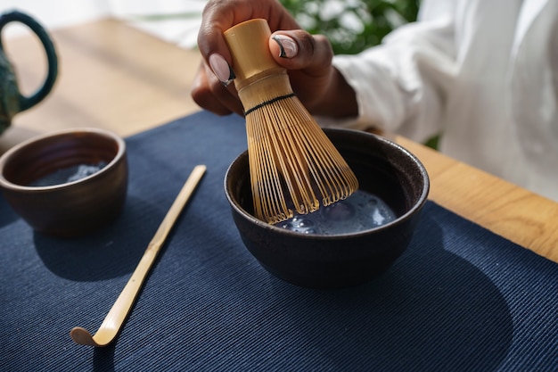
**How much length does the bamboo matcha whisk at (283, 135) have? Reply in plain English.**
Probably 11.1 cm.

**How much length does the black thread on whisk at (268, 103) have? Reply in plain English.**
Probably 2.9 cm.

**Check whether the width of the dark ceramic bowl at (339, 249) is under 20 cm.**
Yes.

